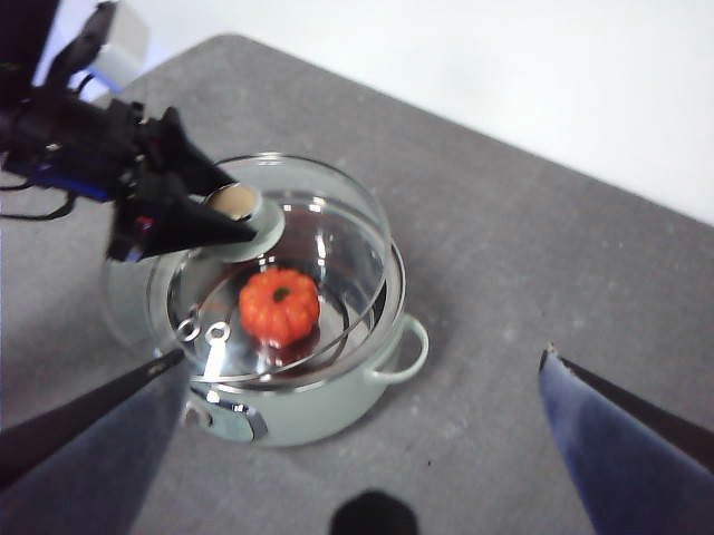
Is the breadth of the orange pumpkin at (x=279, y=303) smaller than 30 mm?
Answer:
No.
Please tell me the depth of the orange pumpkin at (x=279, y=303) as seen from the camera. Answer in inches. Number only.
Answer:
19.1
